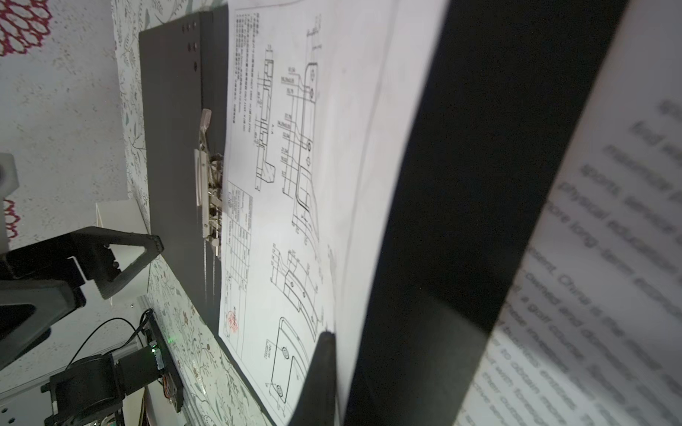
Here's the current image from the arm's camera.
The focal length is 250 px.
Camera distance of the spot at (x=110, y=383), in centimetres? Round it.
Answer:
41cm, roughly.
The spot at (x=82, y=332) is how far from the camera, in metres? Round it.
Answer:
Depth: 0.66m.
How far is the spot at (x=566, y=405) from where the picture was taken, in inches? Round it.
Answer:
Maybe 3in.
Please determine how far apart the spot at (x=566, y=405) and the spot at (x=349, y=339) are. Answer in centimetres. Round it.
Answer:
Straight line: 9cm.
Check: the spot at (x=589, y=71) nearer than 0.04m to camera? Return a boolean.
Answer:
false
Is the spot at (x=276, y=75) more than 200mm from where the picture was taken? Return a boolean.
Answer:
false
